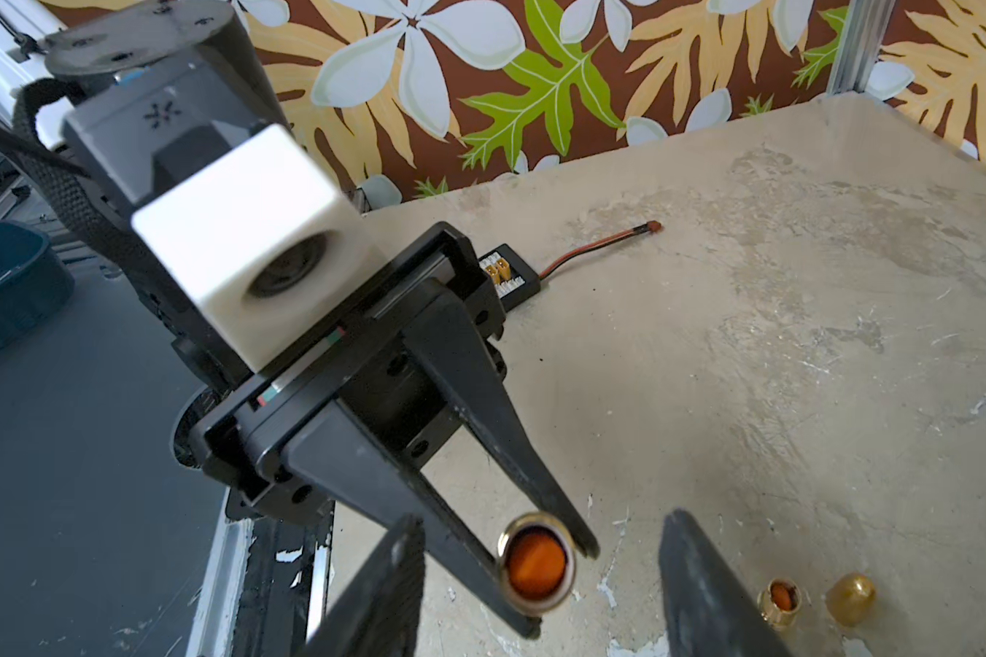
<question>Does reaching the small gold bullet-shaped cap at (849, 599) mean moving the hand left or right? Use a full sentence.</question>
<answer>Relative to the end effector, the small gold bullet-shaped cap at (849, 599) falls on the right.</answer>
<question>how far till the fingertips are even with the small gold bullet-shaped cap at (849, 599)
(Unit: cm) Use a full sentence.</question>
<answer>The approach-axis offset between the TCP and the small gold bullet-shaped cap at (849, 599) is 10.5 cm.</answer>
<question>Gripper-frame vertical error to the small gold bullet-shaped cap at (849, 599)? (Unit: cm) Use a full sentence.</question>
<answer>In the gripper's frame, the small gold bullet-shaped cap at (849, 599) sits relative to its pointing line, up or down, at 19.3 cm down.</answer>
